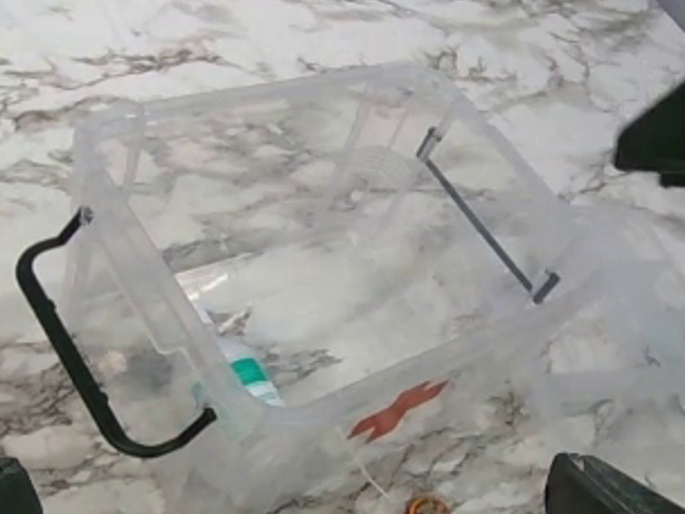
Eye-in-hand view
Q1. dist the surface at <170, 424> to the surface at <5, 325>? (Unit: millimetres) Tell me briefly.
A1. Around 96 millimeters.

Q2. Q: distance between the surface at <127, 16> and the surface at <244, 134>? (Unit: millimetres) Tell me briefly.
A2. Straight line: 126 millimeters.

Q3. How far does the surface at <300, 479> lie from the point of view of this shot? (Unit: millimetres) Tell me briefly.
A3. 418 millimeters, roughly.

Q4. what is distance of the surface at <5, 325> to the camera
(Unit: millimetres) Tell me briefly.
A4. It's 435 millimeters away.

